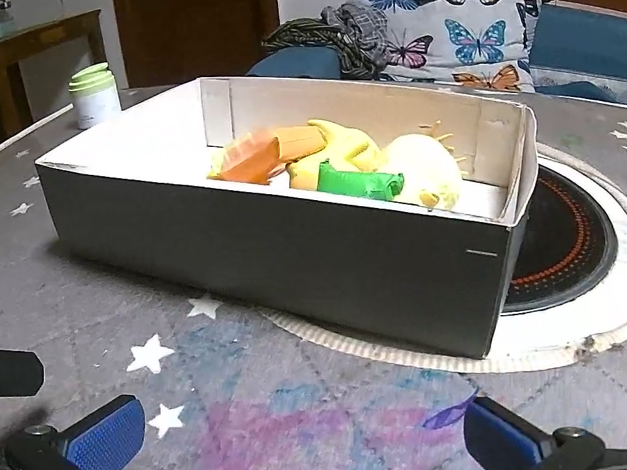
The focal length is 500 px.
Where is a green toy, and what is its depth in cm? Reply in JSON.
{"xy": [358, 183], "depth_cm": 24.1}
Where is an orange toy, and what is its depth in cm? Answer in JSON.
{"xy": [264, 153], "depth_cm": 27.4}
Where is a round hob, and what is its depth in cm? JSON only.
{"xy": [570, 246], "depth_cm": 28.6}
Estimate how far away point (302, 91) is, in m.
0.374
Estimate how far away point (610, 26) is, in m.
1.435
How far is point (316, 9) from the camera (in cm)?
187.8
